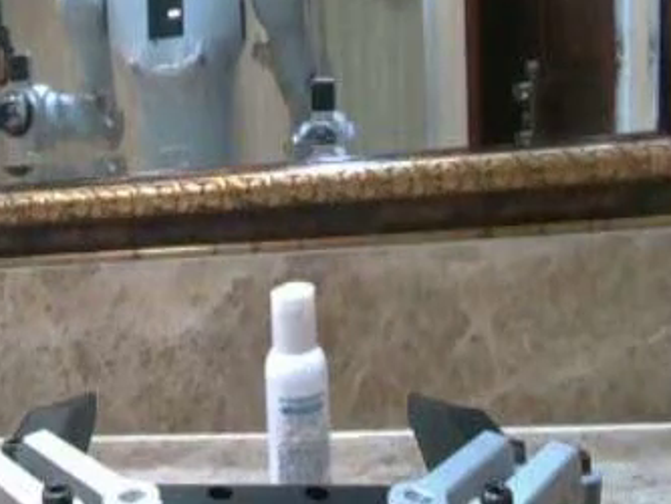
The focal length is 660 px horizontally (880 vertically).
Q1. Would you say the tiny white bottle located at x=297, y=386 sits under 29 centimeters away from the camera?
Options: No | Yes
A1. No

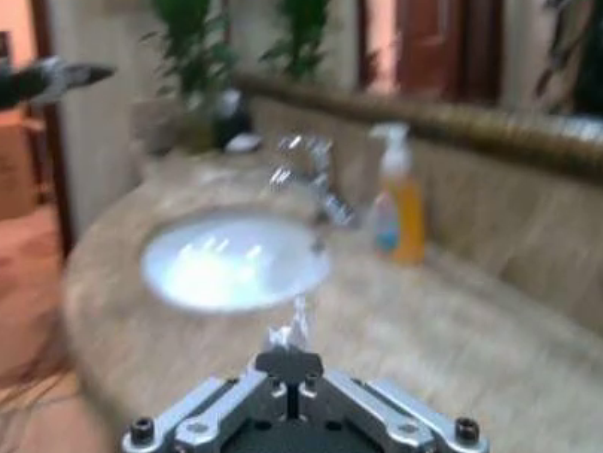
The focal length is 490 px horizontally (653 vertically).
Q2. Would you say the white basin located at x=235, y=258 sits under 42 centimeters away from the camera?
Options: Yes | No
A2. No

